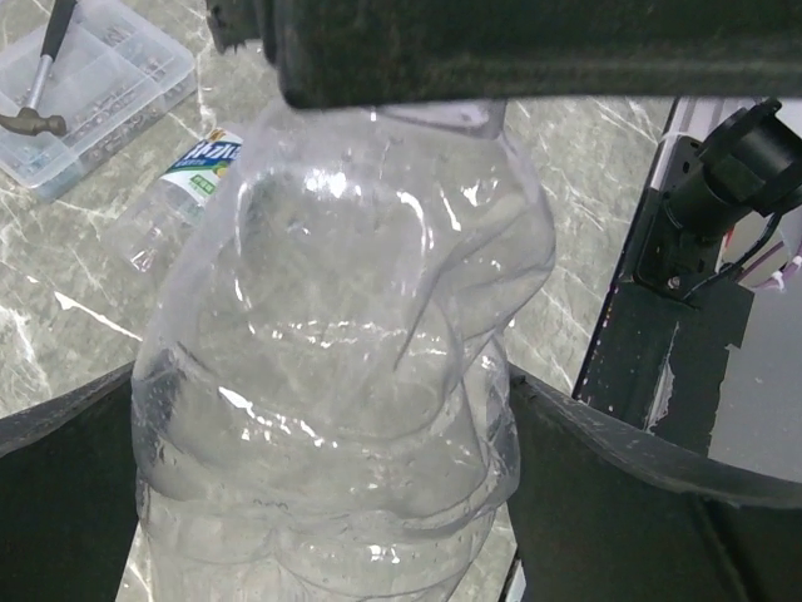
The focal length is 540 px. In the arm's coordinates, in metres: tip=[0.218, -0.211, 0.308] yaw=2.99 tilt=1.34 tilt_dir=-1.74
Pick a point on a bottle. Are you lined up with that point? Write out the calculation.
Bottle: pixel (145, 237)
Going straight down, the gripper lands at: (314, 493)
Offset right in the image ≈ -0.159 m
Offset up in the image ≈ 0.215 m
Image right, in the arm's axes = (cos(yaw), sin(yaw)) = (cos(2.99), sin(2.99)) = (-0.989, 0.151)
Image up, in the arm's axes = (-sin(yaw), cos(yaw)) = (-0.151, -0.989)
Move = offset right * image right + offset up * image up = -0.159 * (-0.989, 0.151) + 0.215 * (-0.151, -0.989) = (0.125, -0.237) m
Goal = tip + move = (0.218, -0.211) + (0.125, -0.237) = (0.343, -0.448) m
Length of the move = sqrt(0.125^2 + (-0.237)^2) = 0.268 m
Lined up (within 0.02 m)? 0.268 >= 0.02, so no
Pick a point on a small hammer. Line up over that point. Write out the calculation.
Small hammer: pixel (28, 124)
Going straight down, the gripper lands at: (314, 493)
Offset right in the image ≈ -0.255 m
Offset up in the image ≈ 0.286 m
Image right, in the arm's axes = (cos(yaw), sin(yaw)) = (cos(2.99), sin(2.99)) = (-0.989, 0.151)
Image up, in the arm's axes = (-sin(yaw), cos(yaw)) = (-0.151, -0.989)
Move = offset right * image right + offset up * image up = -0.255 * (-0.989, 0.151) + 0.286 * (-0.151, -0.989) = (0.209, -0.321) m
Goal = tip + move = (0.218, -0.211) + (0.209, -0.321) = (0.427, -0.532) m
Length of the move = sqrt(0.209^2 + (-0.321)^2) = 0.383 m
Lined up before moving (within 0.02 m)? 0.383 >= 0.02, so no
